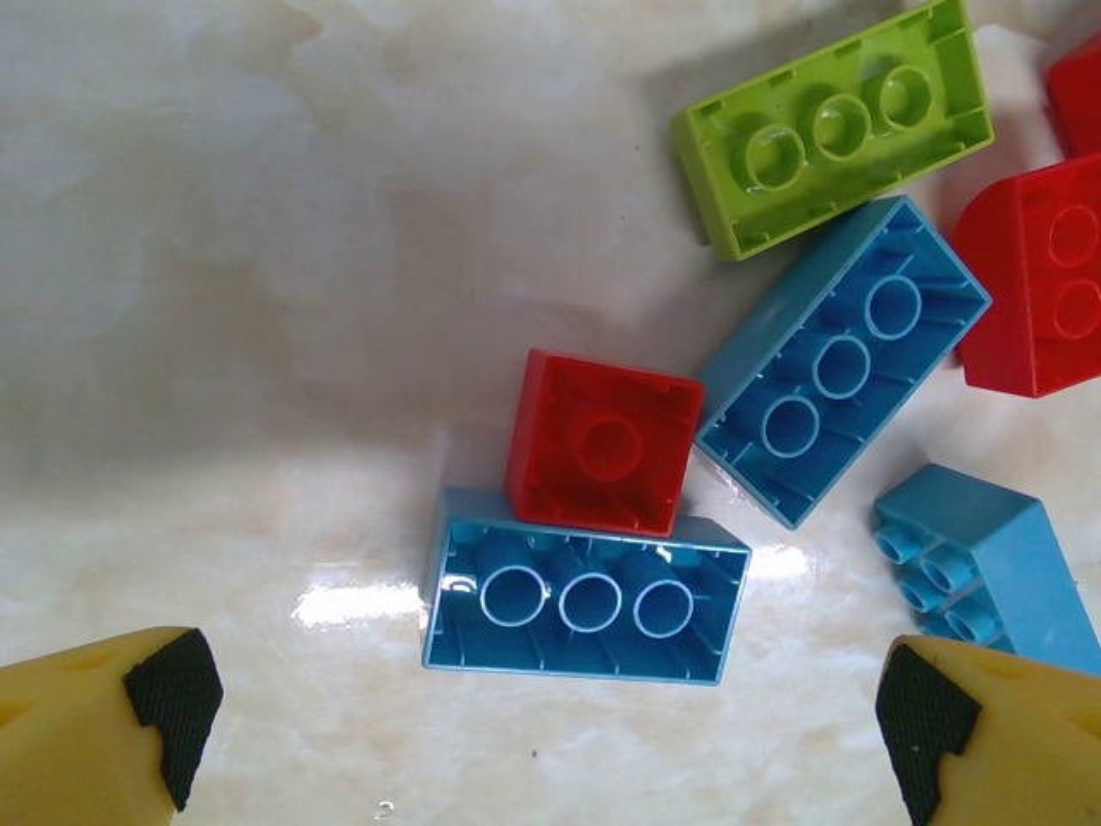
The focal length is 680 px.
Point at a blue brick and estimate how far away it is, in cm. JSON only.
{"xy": [585, 594], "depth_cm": 14.2}
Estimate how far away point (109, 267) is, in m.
0.128
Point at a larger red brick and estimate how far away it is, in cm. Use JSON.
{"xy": [1041, 284], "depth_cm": 14.4}
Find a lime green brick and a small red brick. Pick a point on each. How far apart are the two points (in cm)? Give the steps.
Lime green brick: pixel (838, 129), depth ≈ 14.2 cm
Small red brick: pixel (602, 443), depth ≈ 13.3 cm
Offset in the image plane ≈ 8.3 cm
Depth offset = 14.2 - 13.3 = 0.9 cm
Distance = sqrt(offset in the image plane^2 + depth offset^2) = sqrt(8.3^2 + 0.9^2) = 8.3 cm
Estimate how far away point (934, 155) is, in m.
0.145
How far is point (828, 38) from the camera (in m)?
0.146
